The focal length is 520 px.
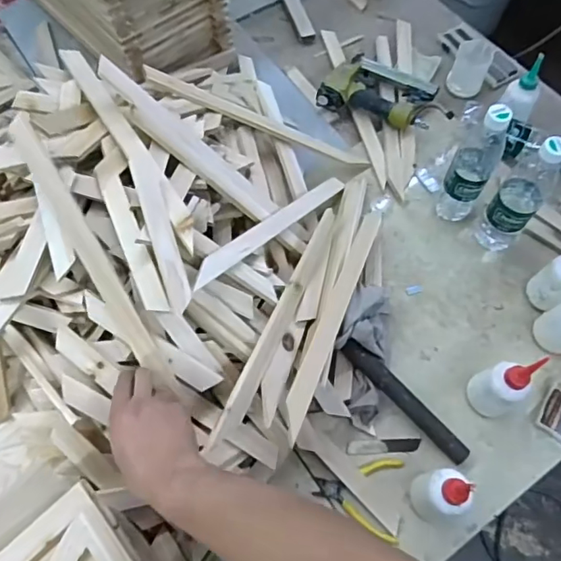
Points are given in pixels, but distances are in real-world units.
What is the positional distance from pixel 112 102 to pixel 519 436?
73.2 centimetres

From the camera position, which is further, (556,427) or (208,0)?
(208,0)

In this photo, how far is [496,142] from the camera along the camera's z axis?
2.540ft

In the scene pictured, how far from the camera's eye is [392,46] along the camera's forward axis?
3.469 ft

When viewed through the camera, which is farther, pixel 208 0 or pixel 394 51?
pixel 394 51

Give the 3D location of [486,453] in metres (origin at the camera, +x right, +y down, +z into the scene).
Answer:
(0.284, 0.239, 0.718)

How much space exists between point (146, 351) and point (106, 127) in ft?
1.021

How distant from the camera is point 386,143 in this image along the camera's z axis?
36.80 inches

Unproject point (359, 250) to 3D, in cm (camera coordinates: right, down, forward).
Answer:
(11.8, -4.5, 78.3)

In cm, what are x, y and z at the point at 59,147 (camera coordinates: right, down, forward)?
(-28.3, -17.1, 66.6)

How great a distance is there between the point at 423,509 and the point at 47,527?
17.79 inches

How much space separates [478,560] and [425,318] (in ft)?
2.600

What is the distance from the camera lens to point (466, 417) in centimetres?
74.3

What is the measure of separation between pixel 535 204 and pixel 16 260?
72.0 cm

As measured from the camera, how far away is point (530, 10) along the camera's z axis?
6.015 feet

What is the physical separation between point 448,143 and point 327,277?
15.01 inches

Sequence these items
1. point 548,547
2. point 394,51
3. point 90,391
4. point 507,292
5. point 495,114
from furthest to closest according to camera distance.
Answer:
point 548,547
point 394,51
point 507,292
point 495,114
point 90,391

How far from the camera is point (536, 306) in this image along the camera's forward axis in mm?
795

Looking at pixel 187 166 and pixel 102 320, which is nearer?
pixel 102 320

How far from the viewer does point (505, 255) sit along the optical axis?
2.821 ft

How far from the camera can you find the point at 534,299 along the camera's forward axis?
793 millimetres

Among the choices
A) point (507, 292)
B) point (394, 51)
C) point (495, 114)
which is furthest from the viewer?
point (394, 51)

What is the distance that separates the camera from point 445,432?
69.4 cm
